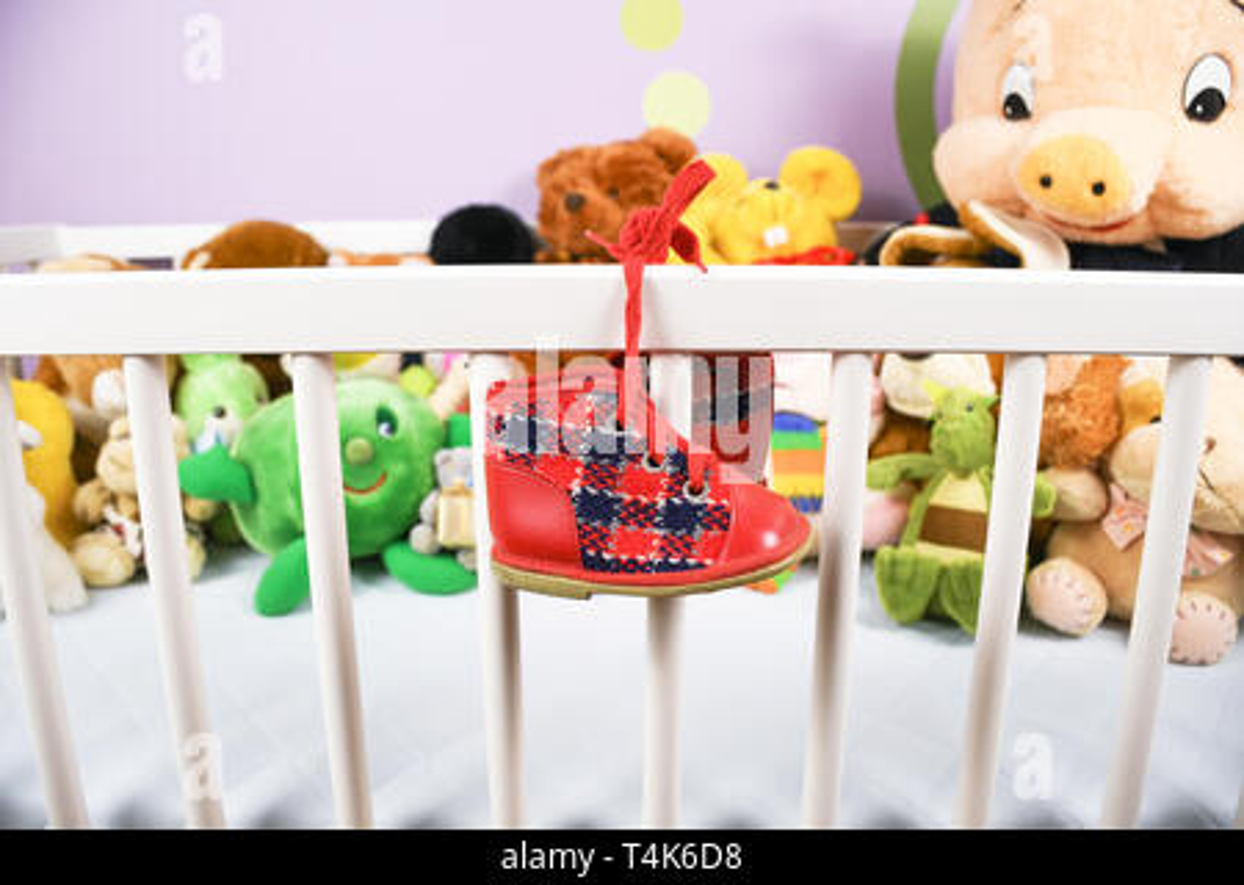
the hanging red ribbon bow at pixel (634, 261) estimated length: 12.2 centimetres
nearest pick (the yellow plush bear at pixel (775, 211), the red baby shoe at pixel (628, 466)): the red baby shoe
